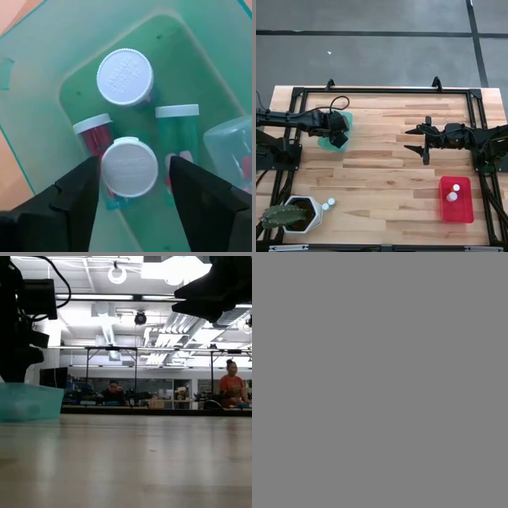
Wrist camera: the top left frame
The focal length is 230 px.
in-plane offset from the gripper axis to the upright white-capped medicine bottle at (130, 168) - Left by 0.4 cm and down by 0.1 cm.
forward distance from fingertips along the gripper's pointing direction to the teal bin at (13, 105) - 10.1 cm.
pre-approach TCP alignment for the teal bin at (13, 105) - Left by 10.5 cm and up by 0.5 cm.
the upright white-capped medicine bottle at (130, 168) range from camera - 11.1 cm.
